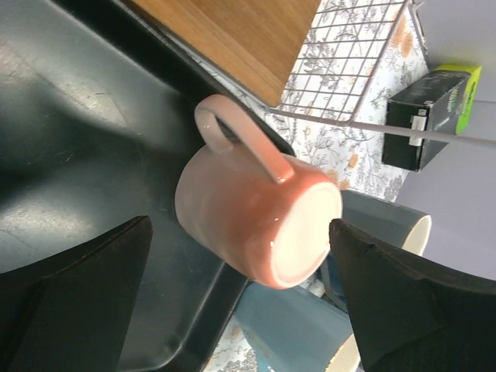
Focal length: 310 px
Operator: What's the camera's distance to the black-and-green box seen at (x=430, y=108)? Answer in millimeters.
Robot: around 366 mm
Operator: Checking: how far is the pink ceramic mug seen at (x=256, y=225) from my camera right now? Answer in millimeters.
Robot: around 165 mm
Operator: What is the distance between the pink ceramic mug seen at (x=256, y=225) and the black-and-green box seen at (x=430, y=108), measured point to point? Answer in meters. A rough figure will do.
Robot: around 0.32 m
